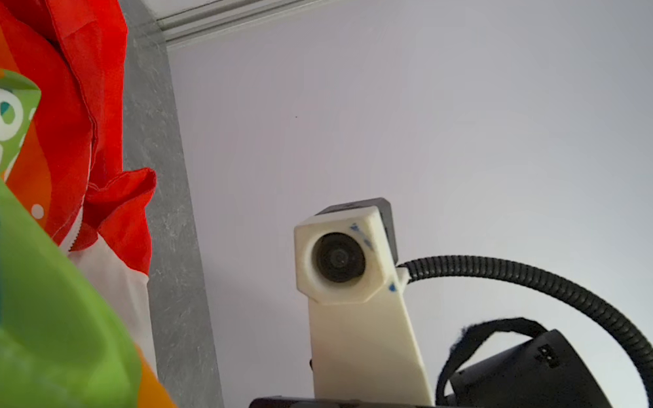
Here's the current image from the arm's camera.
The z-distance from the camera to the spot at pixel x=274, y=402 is 6.6 inches.
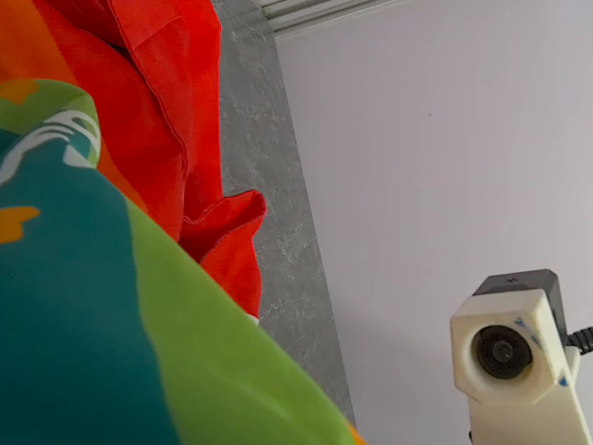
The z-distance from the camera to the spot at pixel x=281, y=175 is 25.0 inches.
